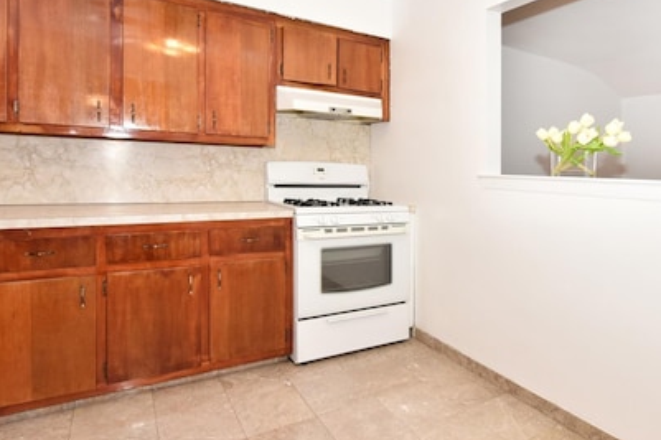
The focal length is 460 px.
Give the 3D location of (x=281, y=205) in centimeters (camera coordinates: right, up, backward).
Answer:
(-31, 12, -325)

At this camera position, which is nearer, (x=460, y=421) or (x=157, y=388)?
(x=460, y=421)

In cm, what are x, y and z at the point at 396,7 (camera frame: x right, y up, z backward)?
(52, 167, -342)

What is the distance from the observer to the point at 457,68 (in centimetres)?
279

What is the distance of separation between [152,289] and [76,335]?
0.38m

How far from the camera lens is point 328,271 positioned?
3.06 metres

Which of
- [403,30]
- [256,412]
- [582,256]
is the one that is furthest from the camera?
[403,30]

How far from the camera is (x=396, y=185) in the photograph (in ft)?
11.6

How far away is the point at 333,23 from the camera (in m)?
3.30

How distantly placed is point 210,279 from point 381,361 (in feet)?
3.84

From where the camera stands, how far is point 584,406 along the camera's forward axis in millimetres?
2110

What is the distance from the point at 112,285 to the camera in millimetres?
2659

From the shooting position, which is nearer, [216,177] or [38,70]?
[38,70]

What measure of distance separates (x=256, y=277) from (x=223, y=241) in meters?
0.30

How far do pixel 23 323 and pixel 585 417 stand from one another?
8.83 feet

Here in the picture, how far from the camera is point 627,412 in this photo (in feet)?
6.25

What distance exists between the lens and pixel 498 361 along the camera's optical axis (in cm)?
263

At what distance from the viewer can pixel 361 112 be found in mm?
3441

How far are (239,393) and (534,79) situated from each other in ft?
10.3

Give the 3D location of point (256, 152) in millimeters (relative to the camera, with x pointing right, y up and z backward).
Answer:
(-527, 523, -3545)

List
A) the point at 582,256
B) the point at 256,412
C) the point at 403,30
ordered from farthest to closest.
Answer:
1. the point at 403,30
2. the point at 256,412
3. the point at 582,256

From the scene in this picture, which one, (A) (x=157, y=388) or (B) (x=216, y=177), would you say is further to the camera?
(B) (x=216, y=177)

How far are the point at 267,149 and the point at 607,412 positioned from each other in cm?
272
